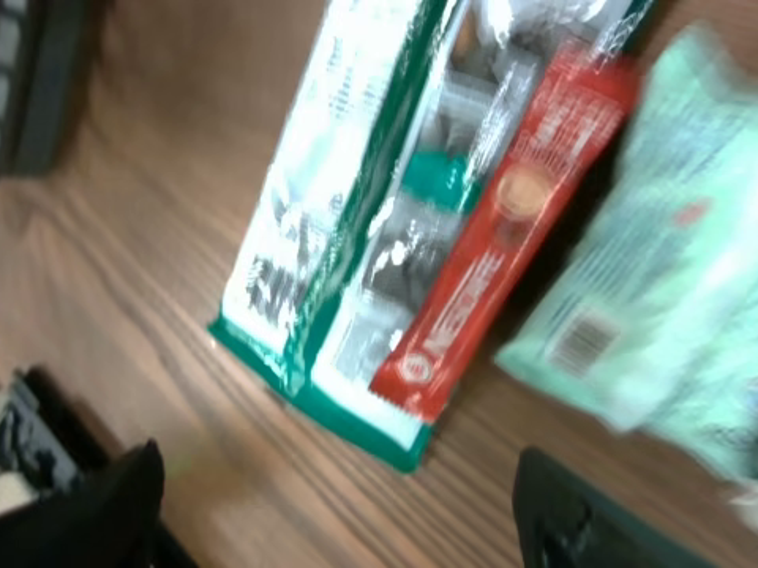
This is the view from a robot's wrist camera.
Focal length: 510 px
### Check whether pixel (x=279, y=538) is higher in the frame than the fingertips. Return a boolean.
false

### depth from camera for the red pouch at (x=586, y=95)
17.5 cm

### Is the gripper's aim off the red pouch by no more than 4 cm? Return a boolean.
false

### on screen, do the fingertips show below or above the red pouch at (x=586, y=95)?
below

